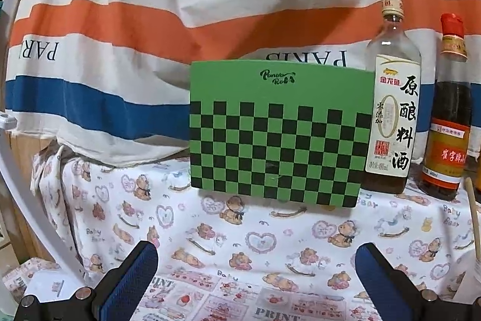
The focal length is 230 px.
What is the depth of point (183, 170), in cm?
28.9
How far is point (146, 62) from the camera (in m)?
0.262
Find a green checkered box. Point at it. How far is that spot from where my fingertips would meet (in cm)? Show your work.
Where the fingertips would meet: at (254, 236), depth: about 13.1 cm
Green checkered box: at (279, 134), depth: about 21.0 cm
Ahead = object depth - fingertip depth = 21.0 - 13.1 = 7.9 cm
Right of the fingertips: about 2.3 cm
Down from the fingertips: about -7.2 cm
Total distance = sqrt(ahead^2 + right^2 + down^2) = sqrt(7.9^2 + 2.3^2 + (-7.2)^2) = 10.9 cm
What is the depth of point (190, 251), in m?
0.302
